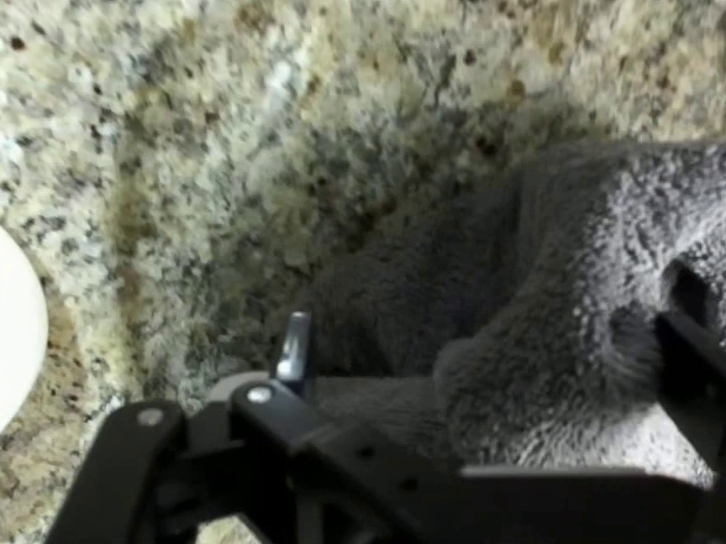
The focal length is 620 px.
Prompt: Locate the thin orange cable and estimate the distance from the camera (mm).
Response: I'd need a view that shows the thin orange cable, and this one doesn't.

